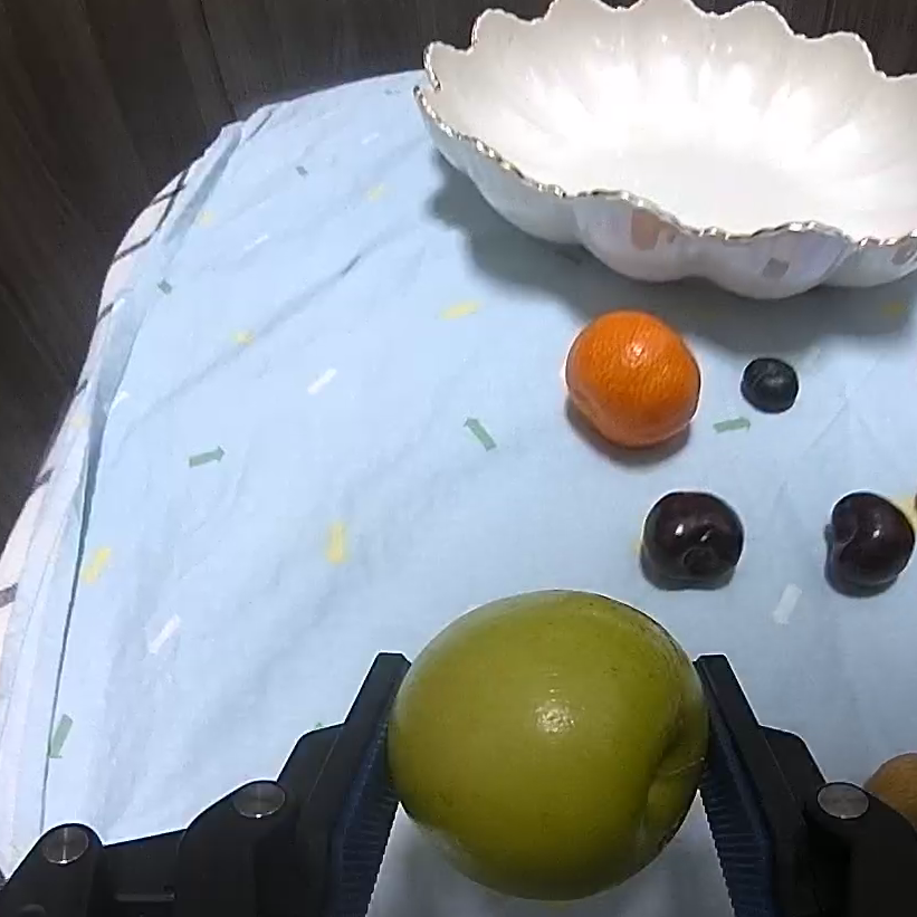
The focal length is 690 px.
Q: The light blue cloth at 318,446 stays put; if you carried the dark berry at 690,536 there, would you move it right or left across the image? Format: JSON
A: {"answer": "left"}
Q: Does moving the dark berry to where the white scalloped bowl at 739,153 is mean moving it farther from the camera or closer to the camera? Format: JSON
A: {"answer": "farther"}
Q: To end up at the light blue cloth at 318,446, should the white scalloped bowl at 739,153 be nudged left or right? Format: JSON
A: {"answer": "left"}
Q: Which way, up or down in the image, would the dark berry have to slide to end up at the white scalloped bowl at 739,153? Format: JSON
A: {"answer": "up"}
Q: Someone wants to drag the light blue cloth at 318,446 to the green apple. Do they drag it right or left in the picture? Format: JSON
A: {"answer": "right"}
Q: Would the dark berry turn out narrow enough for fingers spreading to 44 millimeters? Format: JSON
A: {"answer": true}
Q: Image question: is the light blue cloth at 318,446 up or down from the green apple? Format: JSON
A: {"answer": "up"}
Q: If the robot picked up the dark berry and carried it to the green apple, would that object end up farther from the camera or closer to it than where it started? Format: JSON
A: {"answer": "closer"}
